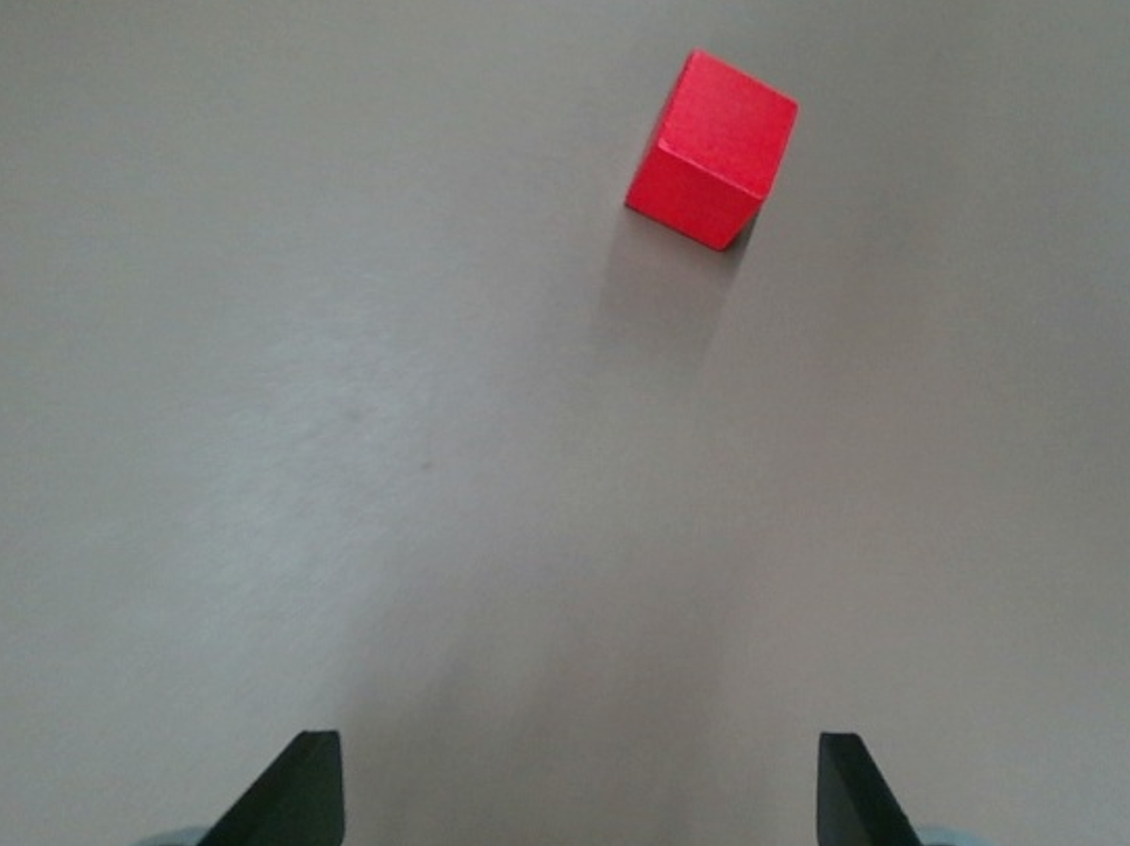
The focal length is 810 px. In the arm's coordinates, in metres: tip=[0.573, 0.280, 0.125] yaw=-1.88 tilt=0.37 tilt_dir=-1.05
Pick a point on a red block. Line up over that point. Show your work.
Red block: pixel (716, 151)
Going straight down, the gripper lands at: (512, 686)
Error right in the picture: about 0.071 m
Error up in the picture: about 0.197 m
Picture right, in the arm's axes = (cos(yaw), sin(yaw)) = (cos(-1.88), sin(-1.88)) = (-0.304, -0.953)
Picture up, in the arm's axes = (-sin(yaw), cos(yaw)) = (0.953, -0.304)
Move = error right * picture right + error up * picture up = 0.071 * (-0.304, -0.953) + 0.197 * (0.953, -0.304) = (0.166, -0.128) m
New position = tip + move = (0.573, 0.280) + (0.166, -0.128) = (0.739, 0.152) m
Length of the move = sqrt(0.166^2 + (-0.128)^2) = 0.210 m
Lined up before moving (within 0.02 m)? 0.210 >= 0.02, so no
